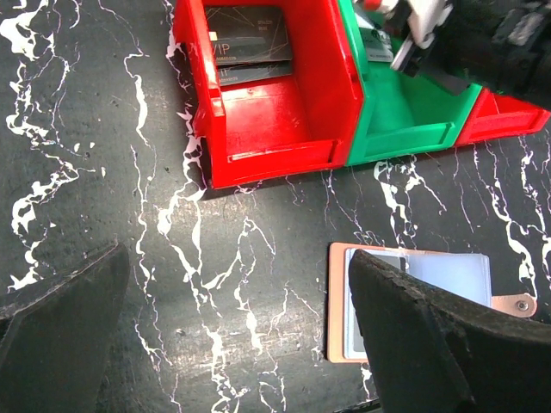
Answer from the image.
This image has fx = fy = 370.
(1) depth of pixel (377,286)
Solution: 12.0 centimeters
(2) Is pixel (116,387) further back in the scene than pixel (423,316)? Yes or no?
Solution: Yes
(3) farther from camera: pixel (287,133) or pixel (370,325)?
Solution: Pixel (287,133)
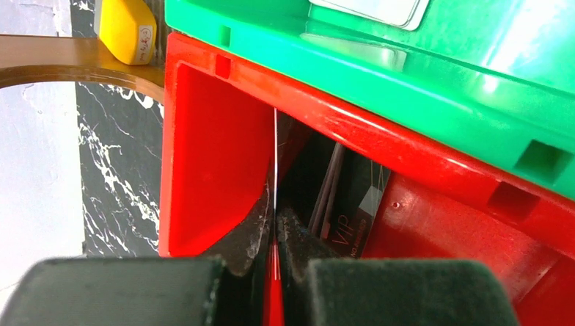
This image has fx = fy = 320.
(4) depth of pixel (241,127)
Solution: 16.2 centimeters
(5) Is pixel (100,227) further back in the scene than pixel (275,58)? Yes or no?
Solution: Yes
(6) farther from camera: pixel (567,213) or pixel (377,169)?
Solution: Pixel (377,169)
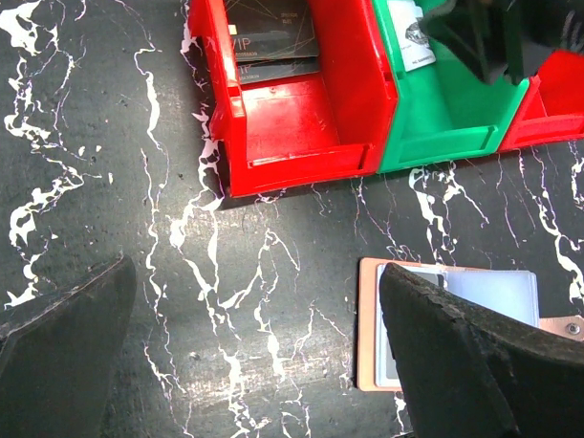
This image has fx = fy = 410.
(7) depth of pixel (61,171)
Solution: 28.3 centimeters
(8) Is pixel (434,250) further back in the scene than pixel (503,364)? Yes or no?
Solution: Yes
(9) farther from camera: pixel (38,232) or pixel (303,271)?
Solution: Pixel (303,271)
